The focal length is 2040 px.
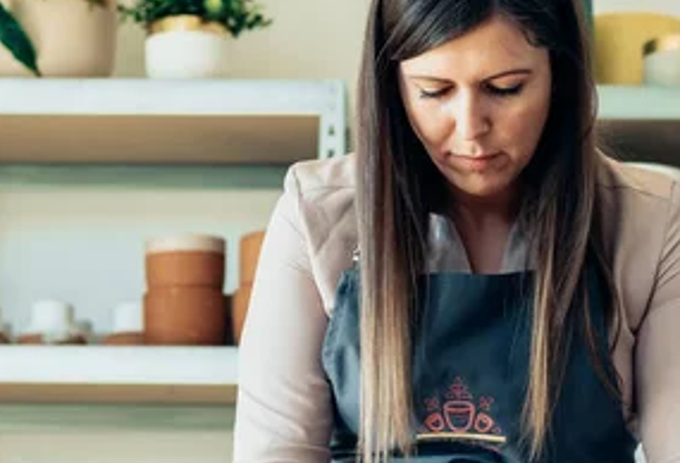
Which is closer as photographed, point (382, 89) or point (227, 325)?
point (382, 89)

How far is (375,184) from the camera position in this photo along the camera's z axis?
67.4 inches

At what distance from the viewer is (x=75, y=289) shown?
11.3ft

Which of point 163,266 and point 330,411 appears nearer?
point 330,411

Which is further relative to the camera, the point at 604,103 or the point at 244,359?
the point at 604,103

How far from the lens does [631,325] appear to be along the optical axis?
1.73 m

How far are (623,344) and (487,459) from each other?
15cm

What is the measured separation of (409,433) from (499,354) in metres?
0.10

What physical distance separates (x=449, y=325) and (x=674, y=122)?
1.49m

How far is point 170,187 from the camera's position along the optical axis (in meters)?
3.49

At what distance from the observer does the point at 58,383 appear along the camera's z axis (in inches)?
121

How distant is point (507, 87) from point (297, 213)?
8.7 inches

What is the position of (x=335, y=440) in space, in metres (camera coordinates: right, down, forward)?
(0.00, 0.18, 1.76)

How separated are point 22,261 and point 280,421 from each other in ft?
6.10

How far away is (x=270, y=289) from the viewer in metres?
1.73

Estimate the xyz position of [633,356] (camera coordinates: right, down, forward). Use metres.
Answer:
(0.25, 0.11, 1.74)

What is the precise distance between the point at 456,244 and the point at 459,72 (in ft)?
0.69

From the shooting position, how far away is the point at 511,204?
1.79m

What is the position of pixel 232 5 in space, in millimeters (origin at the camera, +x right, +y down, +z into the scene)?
(-167, -352, 3224)

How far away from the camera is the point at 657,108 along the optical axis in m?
3.08

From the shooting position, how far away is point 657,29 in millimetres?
3241
